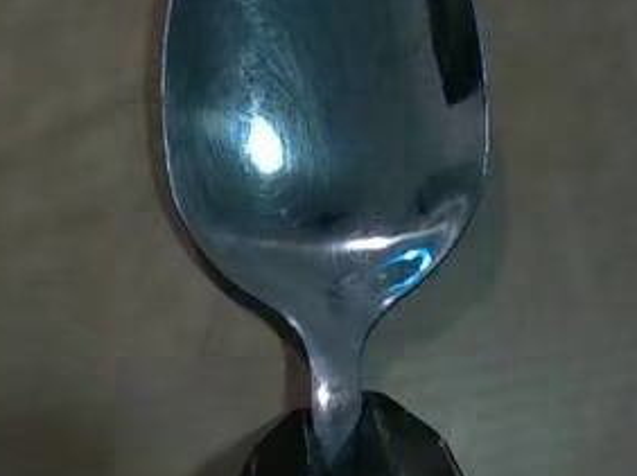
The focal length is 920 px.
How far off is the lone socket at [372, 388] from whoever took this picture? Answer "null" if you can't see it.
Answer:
null
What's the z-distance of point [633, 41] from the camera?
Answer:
Roughly 13.5 centimetres.
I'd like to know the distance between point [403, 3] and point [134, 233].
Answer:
They're about 4.2 centimetres apart.
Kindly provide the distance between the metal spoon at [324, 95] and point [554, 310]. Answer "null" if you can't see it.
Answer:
I'd say 4.2 centimetres.
